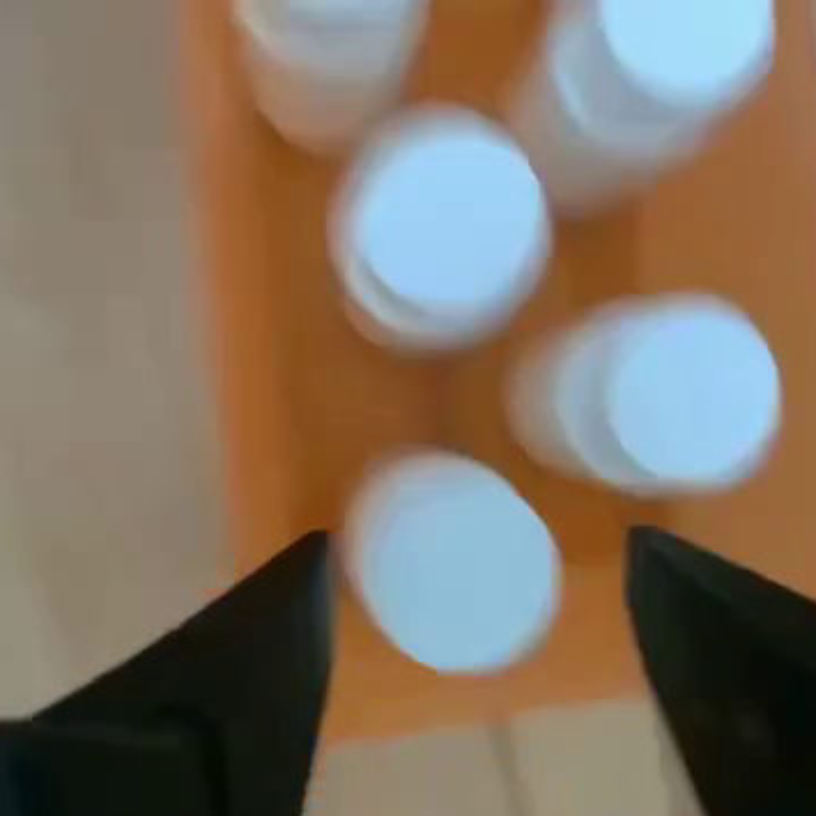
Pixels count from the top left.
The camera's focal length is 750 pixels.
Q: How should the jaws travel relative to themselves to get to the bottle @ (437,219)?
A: left: 0.5 centimetres, up: 4.4 centimetres and forward: 3.5 centimetres
